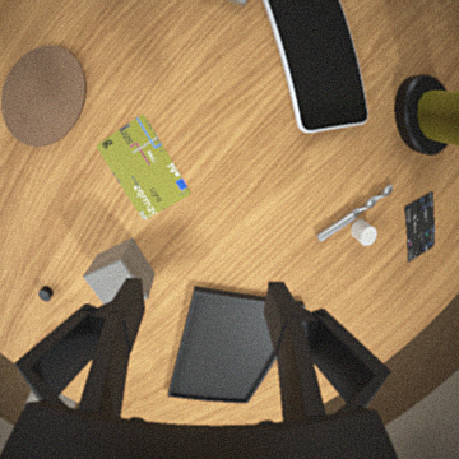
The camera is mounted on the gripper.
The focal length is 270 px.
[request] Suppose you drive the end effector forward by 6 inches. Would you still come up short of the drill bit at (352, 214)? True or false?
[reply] false
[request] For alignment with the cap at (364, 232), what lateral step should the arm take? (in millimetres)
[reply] right 162 millimetres
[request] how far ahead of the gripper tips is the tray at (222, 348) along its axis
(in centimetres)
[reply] 11.9 centimetres
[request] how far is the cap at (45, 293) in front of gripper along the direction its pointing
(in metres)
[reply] 0.102 metres
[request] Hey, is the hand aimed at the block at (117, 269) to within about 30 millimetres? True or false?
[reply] false
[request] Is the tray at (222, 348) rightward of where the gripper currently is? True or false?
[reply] true
